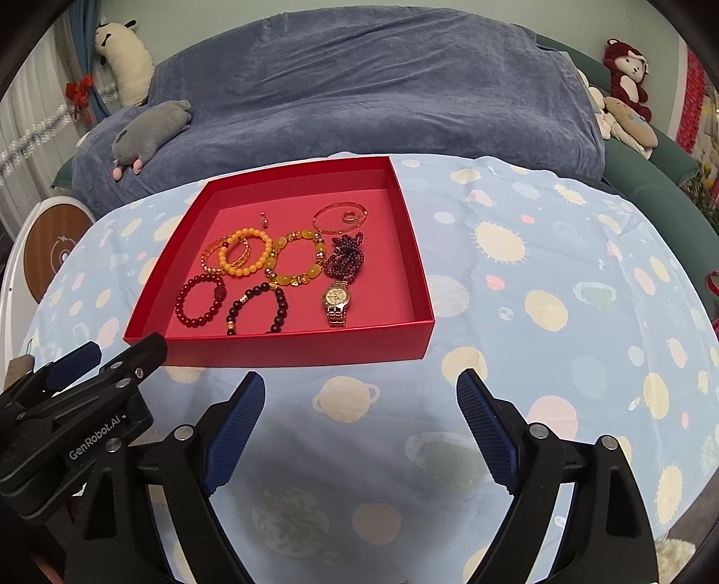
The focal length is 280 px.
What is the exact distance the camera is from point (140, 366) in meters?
0.107

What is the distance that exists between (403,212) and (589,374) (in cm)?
22.3

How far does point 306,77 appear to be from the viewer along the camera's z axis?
34.15 inches

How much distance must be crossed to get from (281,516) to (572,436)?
0.696 feet

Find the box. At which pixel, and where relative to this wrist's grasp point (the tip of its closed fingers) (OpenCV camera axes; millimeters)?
(315,348), offset (-31, -7, 48)

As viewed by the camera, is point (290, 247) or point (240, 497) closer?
point (240, 497)

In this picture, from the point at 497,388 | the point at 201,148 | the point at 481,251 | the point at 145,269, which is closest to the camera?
the point at 497,388

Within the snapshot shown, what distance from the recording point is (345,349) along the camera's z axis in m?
0.180

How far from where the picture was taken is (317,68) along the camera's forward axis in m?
0.852

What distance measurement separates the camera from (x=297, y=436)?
0.169 m

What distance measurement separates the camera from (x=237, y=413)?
81 millimetres

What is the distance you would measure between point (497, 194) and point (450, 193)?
71mm

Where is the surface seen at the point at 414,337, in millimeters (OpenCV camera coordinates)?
(33, 22, 172)

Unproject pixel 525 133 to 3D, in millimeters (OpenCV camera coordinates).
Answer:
(559, -576, 698)

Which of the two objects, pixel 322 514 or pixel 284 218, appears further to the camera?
pixel 284 218

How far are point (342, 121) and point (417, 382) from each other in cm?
81.8

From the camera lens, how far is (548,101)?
745 mm

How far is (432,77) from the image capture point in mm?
830
